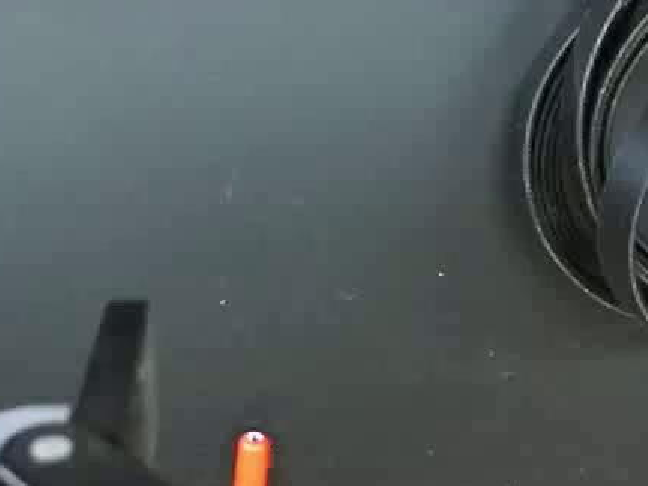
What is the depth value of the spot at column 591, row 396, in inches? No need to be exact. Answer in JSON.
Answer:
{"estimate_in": 26}
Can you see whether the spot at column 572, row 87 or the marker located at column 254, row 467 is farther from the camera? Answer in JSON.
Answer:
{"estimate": "marker located at column 254, row 467"}
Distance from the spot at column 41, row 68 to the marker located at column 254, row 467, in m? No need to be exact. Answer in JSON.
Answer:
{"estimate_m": 0.25}
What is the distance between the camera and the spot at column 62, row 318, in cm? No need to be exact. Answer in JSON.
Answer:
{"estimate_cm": 59}
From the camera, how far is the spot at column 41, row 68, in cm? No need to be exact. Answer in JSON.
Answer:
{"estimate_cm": 54}
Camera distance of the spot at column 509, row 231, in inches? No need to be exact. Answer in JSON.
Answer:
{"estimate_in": 24}
